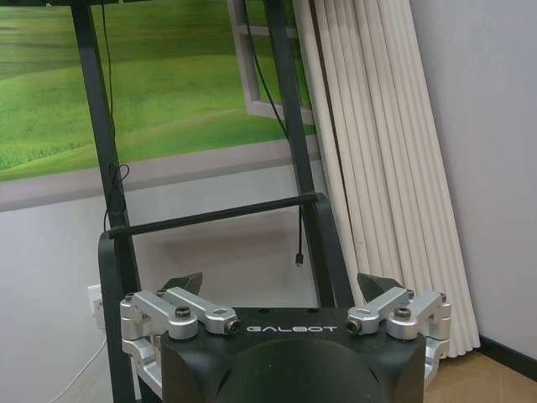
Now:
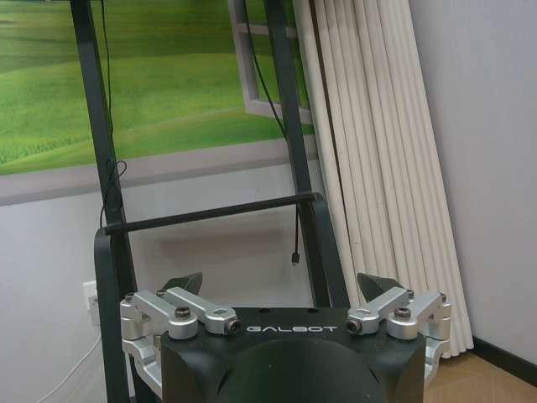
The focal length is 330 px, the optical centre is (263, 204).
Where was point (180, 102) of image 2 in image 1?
[182, 105]
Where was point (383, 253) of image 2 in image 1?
[387, 252]
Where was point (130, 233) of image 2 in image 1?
[134, 237]
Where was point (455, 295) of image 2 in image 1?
[460, 295]
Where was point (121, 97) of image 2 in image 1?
[123, 101]
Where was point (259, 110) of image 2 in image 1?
[261, 111]
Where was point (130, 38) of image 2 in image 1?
[131, 41]
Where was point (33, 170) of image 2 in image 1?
[37, 174]
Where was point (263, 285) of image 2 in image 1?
[268, 287]
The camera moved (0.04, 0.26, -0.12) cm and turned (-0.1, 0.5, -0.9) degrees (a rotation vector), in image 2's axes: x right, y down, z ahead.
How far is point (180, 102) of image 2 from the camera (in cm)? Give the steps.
In image 1: (182, 105)
Lens distortion: small
Corrected for the turn = (182, 105) rotated by (0.1, -0.5, 0.9) degrees = (180, 103)
Shift in y = 103 - 102 = 1 px, too small to triangulate
Depth by eye ≈ 101.4 cm
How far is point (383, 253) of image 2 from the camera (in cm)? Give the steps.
In image 1: (387, 252)
Lens distortion: small
Corrected for the turn = (387, 252) rotated by (0.1, -0.5, 0.9) degrees = (383, 253)
Shift in x = 383 - 383 = 0 px, too small to triangulate
Depth by eye ≈ 96.5 cm
